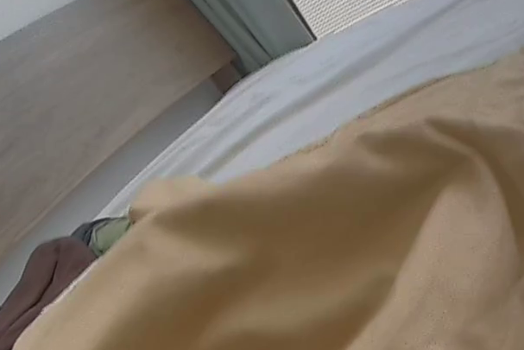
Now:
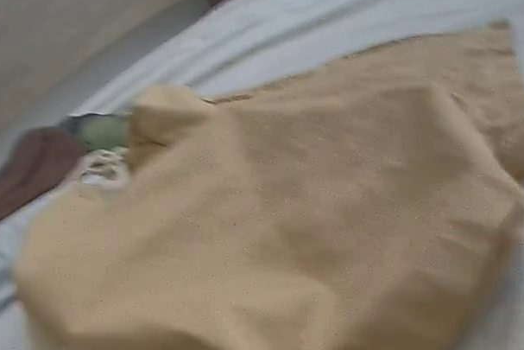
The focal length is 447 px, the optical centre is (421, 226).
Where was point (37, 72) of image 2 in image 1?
[53, 180]
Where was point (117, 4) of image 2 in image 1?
[127, 104]
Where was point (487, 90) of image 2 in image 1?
out of view
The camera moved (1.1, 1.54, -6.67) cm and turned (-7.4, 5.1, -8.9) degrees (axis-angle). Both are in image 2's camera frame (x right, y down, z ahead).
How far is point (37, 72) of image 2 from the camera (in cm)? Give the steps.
In image 1: (53, 180)
Lens distortion: too large to triangulate
Depth: about 79.0 cm
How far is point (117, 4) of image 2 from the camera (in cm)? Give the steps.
In image 1: (127, 104)
Lens distortion: too large to triangulate
Depth: about 94.9 cm
